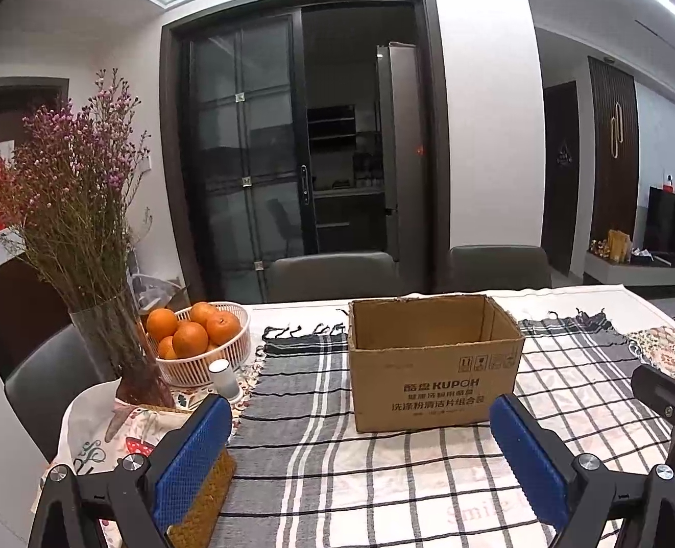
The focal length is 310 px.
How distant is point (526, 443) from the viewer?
74 mm

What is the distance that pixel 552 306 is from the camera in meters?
0.711

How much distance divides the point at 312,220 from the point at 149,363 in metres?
1.371

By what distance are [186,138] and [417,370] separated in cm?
184.7

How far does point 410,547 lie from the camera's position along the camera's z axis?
0.237m

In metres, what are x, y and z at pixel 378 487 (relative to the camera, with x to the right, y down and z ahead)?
(0.048, 0.266, 0.325)

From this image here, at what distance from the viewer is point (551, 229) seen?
117.73 inches

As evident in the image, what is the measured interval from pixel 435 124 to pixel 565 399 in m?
1.428

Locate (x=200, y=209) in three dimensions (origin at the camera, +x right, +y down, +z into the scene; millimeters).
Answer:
(-829, -405, 1758)

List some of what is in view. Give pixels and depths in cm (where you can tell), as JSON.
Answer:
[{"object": "checked tablecloth", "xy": [364, 496], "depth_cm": 31.3}, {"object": "open-topped cardboard box", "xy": [435, 369], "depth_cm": 36.4}, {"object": "small white bottle", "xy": [224, 378], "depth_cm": 48.9}, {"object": "woven brown box", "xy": [195, 511]}]

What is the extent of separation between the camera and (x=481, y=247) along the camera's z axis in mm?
907

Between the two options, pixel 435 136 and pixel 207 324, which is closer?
pixel 207 324

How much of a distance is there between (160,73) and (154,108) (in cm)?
22.8

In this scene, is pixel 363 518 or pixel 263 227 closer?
pixel 363 518

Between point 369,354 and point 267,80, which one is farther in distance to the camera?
point 267,80

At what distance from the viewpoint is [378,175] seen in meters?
3.670

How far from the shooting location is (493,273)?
0.879 metres

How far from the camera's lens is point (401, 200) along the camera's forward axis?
5.890 feet
